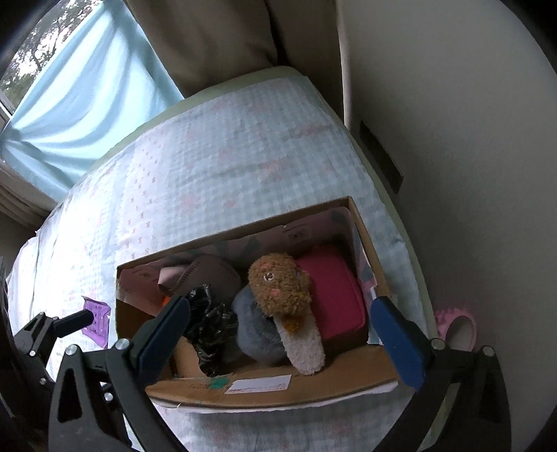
Where along the depth axis is the brown bear sock toy at column 282, row 289, counting from the camera? Answer in a sentence. -> The estimated depth of the brown bear sock toy at column 282, row 289 from the camera is 20.6 cm.
The grey-blue plush roll at column 258, row 334 is how far from the camera? Answer in a sentence. -> In this image, the depth of the grey-blue plush roll at column 258, row 334 is roughly 22.7 cm.
Distance of the black patterned cloth at column 209, row 327 from the lens? Answer in a sentence. -> Relative to the camera, the black patterned cloth at column 209, row 327 sits at a depth of 24.3 cm.
Find which of the red pouch at column 334, row 299 and pixel column 451, row 152 lies farther from the camera. Answer in a sentence. -> From the camera's viewpoint, the farther of the red pouch at column 334, row 299 and pixel column 451, row 152 is pixel column 451, row 152.
How much more distant than the cardboard box at column 275, row 393 is pixel column 344, row 59? Answer in a sentence. -> In this image, pixel column 344, row 59 is behind the cardboard box at column 275, row 393 by roughly 35.3 cm.
What's the distance from my viewpoint to pixel column 341, row 364? Answer in a sentence. -> Along the camera's viewing axis, pixel column 341, row 364 is 19.7 cm out.
Camera-to-pixel column 200, row 129 range? Answer in a sentence. -> The z-distance from the camera to pixel column 200, row 129 is 49.5 cm.
Under 90 cm from the camera, pixel column 182, row 163? -> yes
